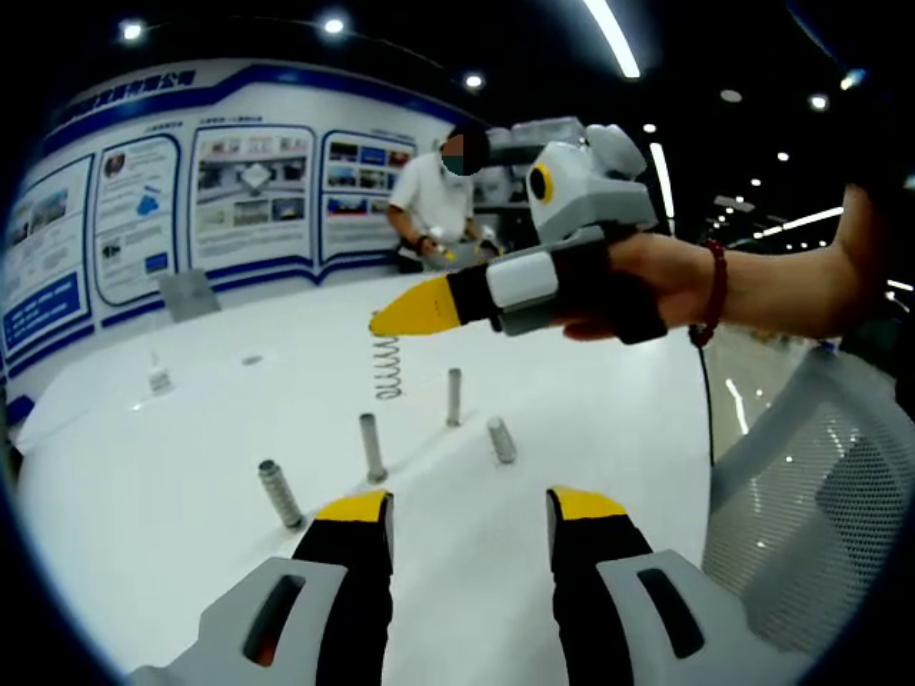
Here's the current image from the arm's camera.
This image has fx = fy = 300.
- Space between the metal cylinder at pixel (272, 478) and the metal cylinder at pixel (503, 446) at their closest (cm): 16.2
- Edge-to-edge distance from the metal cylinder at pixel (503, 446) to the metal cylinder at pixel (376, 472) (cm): 9.3
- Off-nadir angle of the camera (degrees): 70
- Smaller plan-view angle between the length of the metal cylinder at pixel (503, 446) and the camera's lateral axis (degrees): 78
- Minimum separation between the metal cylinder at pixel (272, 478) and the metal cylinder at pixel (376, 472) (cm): 6.4
